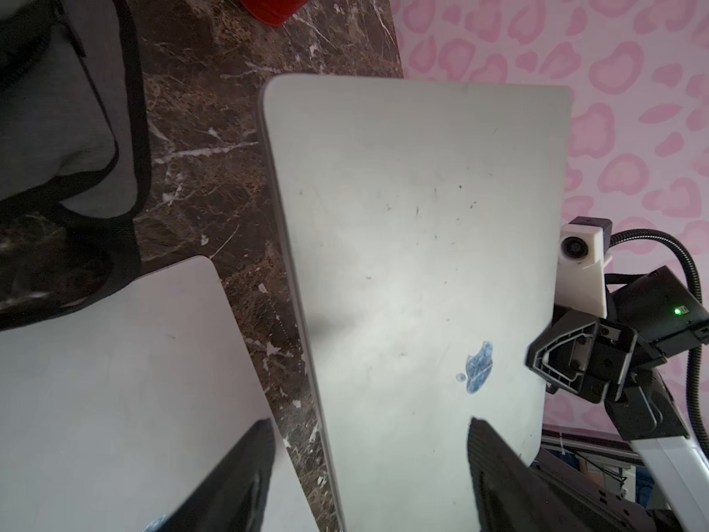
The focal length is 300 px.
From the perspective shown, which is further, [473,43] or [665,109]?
[473,43]

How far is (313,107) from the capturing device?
9.4cm

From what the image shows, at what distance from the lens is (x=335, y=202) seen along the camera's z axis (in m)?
0.104

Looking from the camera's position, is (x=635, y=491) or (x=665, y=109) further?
(x=635, y=491)

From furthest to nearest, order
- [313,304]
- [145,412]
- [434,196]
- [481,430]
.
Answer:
[145,412] > [434,196] > [313,304] > [481,430]

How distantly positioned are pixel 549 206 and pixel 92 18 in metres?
0.310

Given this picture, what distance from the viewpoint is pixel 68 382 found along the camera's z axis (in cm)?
17.0

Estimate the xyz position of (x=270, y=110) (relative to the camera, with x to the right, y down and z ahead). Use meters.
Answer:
(-0.024, -0.042, 0.087)

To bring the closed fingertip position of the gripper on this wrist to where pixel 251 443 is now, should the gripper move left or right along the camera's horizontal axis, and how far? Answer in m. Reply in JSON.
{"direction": "left", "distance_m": 0.033}

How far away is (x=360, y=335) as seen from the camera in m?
0.124

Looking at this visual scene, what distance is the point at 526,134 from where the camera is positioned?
16.5cm

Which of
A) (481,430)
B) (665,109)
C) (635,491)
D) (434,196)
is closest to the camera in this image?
(481,430)

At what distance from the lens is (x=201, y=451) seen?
0.735 ft

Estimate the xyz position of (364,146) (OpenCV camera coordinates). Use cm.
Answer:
(0.4, -4.0, 10.7)

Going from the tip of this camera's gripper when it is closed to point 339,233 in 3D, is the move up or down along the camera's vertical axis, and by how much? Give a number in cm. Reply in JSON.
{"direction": "up", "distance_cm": 6.1}

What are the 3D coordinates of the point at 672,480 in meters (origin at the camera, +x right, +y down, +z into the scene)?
(0.327, 0.206, 0.286)

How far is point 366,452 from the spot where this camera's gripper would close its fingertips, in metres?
0.053

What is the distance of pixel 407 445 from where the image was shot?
0.155 m

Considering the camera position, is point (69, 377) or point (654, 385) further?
point (654, 385)

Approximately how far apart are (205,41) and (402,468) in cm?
32.7

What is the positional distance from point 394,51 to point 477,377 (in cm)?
56.0

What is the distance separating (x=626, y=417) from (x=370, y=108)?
1.258 ft

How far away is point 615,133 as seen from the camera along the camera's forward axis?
50.6 cm

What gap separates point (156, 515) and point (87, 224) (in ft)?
0.577

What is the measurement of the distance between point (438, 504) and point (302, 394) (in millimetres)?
174

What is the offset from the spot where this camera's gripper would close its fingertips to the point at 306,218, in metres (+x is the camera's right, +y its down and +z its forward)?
(-0.021, -0.065, 0.004)

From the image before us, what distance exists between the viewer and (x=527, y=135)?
167 mm
